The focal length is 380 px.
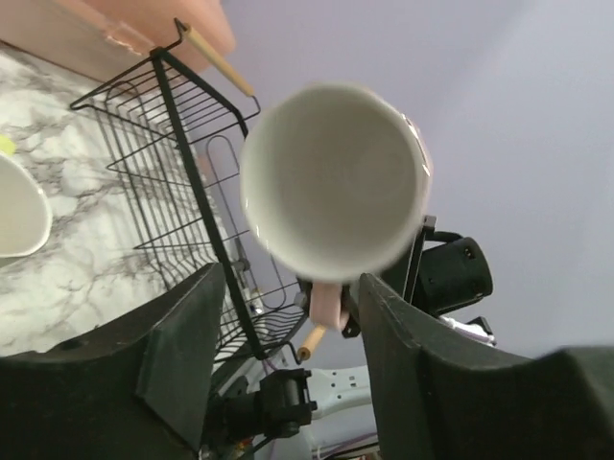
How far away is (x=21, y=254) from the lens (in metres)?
0.247

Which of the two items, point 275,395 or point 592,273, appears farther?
point 592,273

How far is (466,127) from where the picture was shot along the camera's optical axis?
2.544 ft

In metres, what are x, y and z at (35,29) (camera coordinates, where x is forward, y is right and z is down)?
(0.433, -0.318, -0.239)

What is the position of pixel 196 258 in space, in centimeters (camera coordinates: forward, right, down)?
(69.0, -20.8, 4.4)

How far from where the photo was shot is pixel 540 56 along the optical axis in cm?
73.8

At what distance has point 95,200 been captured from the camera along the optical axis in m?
0.496

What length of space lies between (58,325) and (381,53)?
0.759m

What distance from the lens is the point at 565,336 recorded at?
767mm

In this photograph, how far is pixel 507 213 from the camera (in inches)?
30.39

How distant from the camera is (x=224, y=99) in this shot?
68.8 centimetres

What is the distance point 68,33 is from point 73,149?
0.139 m

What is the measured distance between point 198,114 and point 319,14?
35.5 centimetres

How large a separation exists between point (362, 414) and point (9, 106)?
82.8 centimetres

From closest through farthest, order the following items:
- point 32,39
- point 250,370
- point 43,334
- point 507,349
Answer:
1. point 43,334
2. point 32,39
3. point 250,370
4. point 507,349

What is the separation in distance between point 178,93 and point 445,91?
23.24 inches

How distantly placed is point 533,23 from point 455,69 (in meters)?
0.166

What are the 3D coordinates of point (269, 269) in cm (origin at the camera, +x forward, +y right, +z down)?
(87.3, -9.4, 8.2)

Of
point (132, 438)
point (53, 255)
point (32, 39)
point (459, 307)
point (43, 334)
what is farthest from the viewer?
point (32, 39)

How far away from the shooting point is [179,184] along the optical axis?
2.404 ft

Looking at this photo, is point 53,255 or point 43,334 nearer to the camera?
point 43,334

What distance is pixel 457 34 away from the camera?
767mm
